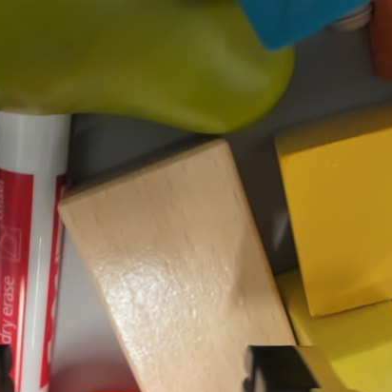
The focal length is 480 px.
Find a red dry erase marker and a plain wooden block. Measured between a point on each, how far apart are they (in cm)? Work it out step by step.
Red dry erase marker: at (27, 276), depth: about 13.0 cm
Plain wooden block: at (180, 295), depth: about 12.5 cm
Offset in the image plane: about 4.1 cm
Depth offset = 13.0 - 12.5 = 0.5 cm
Total distance = sqrt(offset in the image plane^2 + depth offset^2) = sqrt(4.1^2 + 0.5^2) = 4.1 cm
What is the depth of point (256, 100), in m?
0.10
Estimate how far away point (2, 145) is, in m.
0.12
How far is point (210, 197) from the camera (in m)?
0.12
